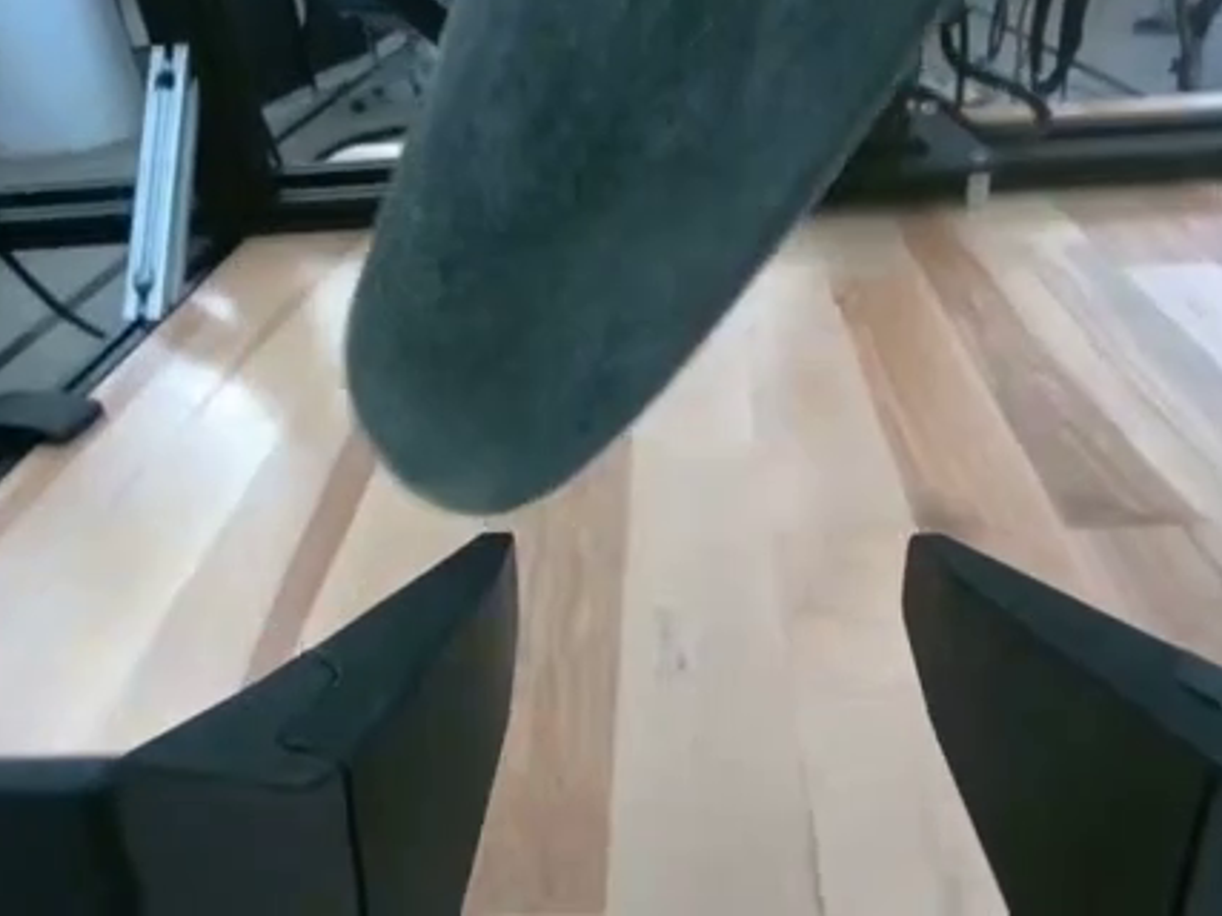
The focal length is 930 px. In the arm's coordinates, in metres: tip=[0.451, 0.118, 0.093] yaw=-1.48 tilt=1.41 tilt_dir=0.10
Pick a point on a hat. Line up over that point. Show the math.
Hat: pixel (622, 144)
Going straight down, the gripper lands at: (717, 567)
Offset right in the picture ≈ -0.009 m
Offset up in the picture ≈ -0.004 m
Picture right, in the arm's axes = (cos(yaw), sin(yaw)) = (cos(-1.48), sin(-1.48)) = (0.091, -0.996)
Picture up, in the arm's axes = (-sin(yaw), cos(yaw)) = (0.996, 0.091)
Move = offset right × picture right + offset up × picture up = -0.009 × (0.091, -0.996) + (-0.004) × (0.996, 0.091) = (-0.005, 0.009) m
Target = tip + move = (0.451, 0.118) + (-0.005, 0.009) = (0.446, 0.127) m
Distance to move = √((-0.005)² + 0.009²) = 0.010 m
Lined up before the move (within 0.02 m)? 0.010 < 0.02, so yes
